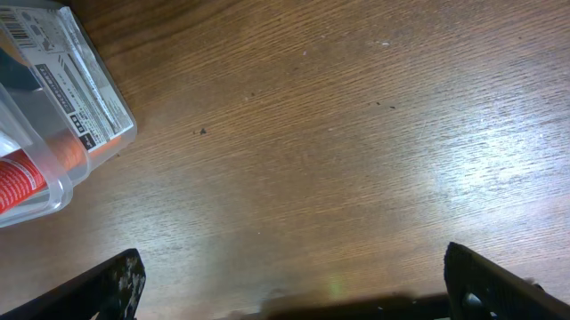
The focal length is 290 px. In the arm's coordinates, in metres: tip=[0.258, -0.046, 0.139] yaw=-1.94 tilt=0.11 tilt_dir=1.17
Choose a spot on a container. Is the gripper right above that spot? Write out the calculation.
Container: at (66, 116)
Going straight down, the gripper lands at: (304, 126)
Gap right in the picture ≈ -0.147 m
Gap up in the picture ≈ 0.022 m
Picture right, in the arm's axes = (cos(yaw), sin(yaw)) = (cos(-1.94), sin(-1.94)) = (-0.361, -0.933)
Picture up, in the arm's axes = (-sin(yaw), cos(yaw)) = (0.933, -0.361)
Move = gap right × picture right + gap up × picture up = -0.147 × (-0.361, -0.933) + 0.022 × (0.933, -0.361) = (0.074, 0.129) m
New position = tip + move = (0.258, -0.046) + (0.074, 0.129) = (0.332, 0.083) m
Length of the move = √(0.074² + 0.129²) = 0.149 m
Lined up (within 0.02 m)? 0.149 ≥ 0.02, so no
